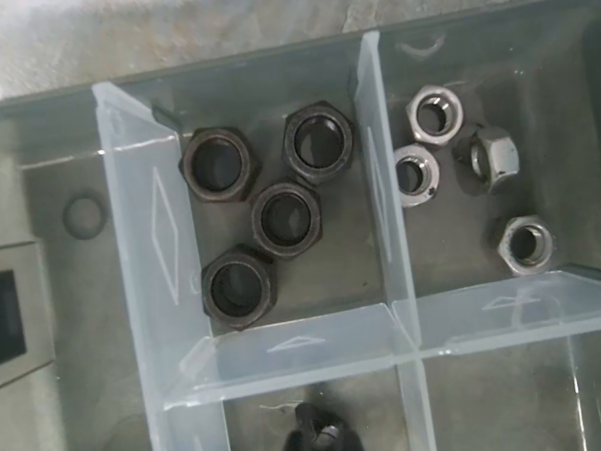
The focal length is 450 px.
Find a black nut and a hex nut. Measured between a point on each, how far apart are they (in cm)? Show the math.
Black nut: pixel (316, 129), depth: about 15.2 cm
Hex nut: pixel (219, 163), depth: about 15.2 cm
Gap across the image: about 3.5 cm
Depth gap = 15.2 - 15.2 = 0.0 cm
Distance = sqrt(gap across the image^2 + depth gap^2) = sqrt(3.5^2 + 0.0^2) = 3.5 cm
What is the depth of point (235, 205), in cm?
15.9
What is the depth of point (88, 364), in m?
0.159
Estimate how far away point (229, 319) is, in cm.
14.6
